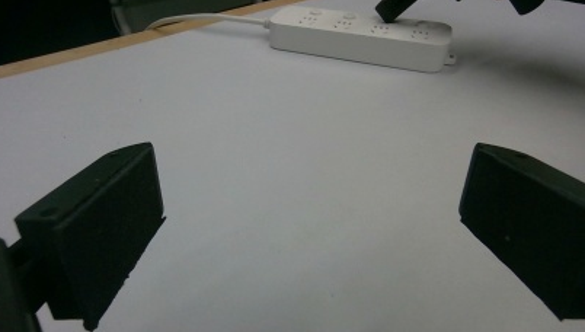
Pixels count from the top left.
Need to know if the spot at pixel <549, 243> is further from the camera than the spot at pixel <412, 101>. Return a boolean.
false
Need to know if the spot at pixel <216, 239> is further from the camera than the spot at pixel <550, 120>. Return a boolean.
false
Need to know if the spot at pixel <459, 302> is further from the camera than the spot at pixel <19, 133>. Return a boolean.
false
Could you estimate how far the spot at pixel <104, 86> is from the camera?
About 33.8 cm from the camera.
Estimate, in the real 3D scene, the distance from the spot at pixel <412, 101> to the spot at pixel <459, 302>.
Approximately 19.5 cm.
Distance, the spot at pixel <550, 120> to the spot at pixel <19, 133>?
Looks like 46.9 cm.
